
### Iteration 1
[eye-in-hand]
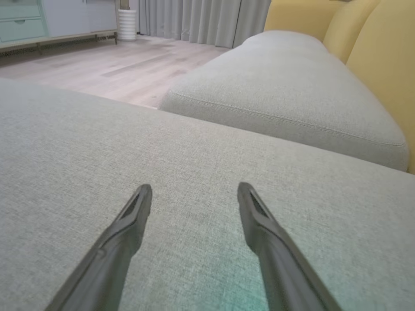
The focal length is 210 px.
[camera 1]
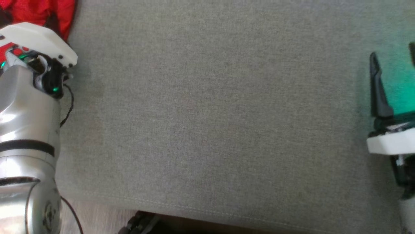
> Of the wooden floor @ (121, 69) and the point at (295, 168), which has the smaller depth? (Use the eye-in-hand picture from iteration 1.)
The point at (295, 168) is the nearer one.

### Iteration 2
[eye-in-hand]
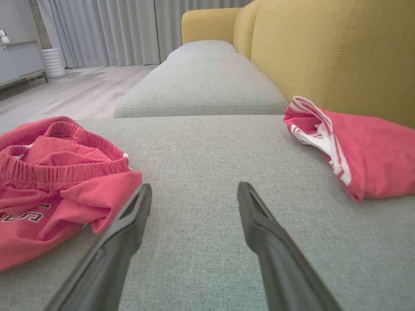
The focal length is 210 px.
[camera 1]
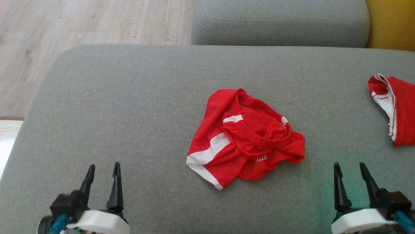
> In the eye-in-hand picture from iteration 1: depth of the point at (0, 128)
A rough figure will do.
Maybe 21cm.
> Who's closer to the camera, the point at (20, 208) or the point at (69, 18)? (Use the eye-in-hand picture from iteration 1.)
Closer: the point at (20, 208)
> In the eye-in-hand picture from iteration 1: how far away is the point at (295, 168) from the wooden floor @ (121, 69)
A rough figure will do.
Estimated: 197cm.
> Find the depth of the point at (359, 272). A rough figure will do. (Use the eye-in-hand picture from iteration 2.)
16cm from the camera.
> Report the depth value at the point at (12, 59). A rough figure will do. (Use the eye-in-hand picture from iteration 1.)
About 185cm.
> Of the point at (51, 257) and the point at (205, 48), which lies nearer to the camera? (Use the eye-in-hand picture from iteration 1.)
Closer: the point at (51, 257)
